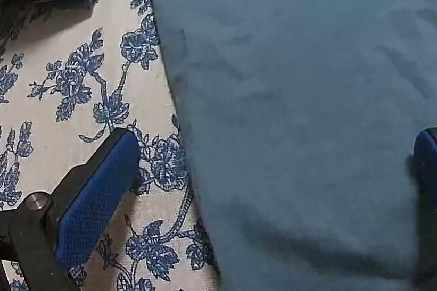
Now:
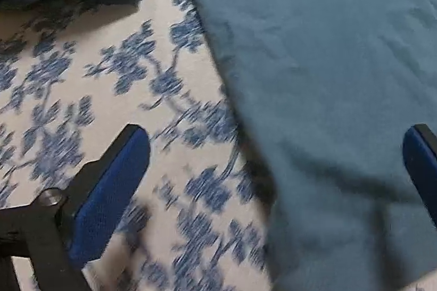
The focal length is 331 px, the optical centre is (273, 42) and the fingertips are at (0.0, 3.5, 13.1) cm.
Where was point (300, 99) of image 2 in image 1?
[266, 134]
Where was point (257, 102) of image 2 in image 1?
[210, 139]
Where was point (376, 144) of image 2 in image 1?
[364, 200]
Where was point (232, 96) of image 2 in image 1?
[182, 129]
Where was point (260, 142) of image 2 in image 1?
[211, 196]
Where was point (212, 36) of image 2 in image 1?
[165, 49]
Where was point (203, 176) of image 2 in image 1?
[147, 232]
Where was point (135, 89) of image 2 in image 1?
[78, 114]
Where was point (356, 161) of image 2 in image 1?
[335, 224]
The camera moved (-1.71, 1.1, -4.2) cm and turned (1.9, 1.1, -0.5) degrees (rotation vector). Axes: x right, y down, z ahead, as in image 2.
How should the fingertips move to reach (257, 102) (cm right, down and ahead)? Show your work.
Match in image 1: (210, 139)
Lens distortion: small
With the camera's turn undone = (210, 139) rotated by (-1.9, -1.1, 0.5) degrees = (202, 151)
Disparity in x = 202 - 257 = -55 px
Pixels from centre = 202 - 273 = -71 px
Depth = (focal length * move right - pixels from centre * move ahead) / disparity = (331 * (-1.71) - (-71) * (-4.2)) / (-55) = (-566.01 - 298.2) / (-55) = -864.21 / (-55) = 15.7 cm
Right of the camera = (x - centre x) * depth / focal length = (257 - 273) * 15.7 / 331 = -0.8 cm
Down from the camera = (y - centre y) * depth / focal length = (102 - 42) * 15.7 / 331 = 2.8 cm
Offset = (right, down, depth) - fingertips = (-0.8, 2.8, 15.7) - (0.0, 3.5, 13.1) = (-0.8, -0.7, 2.6) cm
Would the fingertips close on that exact spot? no
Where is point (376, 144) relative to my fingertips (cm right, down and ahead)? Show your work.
Match in image 1: (364, 200)
Lens distortion: too large to triangulate
Depth: about 14.2 cm
Right of the camera: about 4.7 cm
Down from the camera: about 4.7 cm
Offset = (right, down, depth) - fingertips = (4.7, 4.7, 14.2) - (0.0, 3.5, 13.1) = (4.7, 1.2, 1.1) cm
Would the fingertips close on that exact spot? maybe
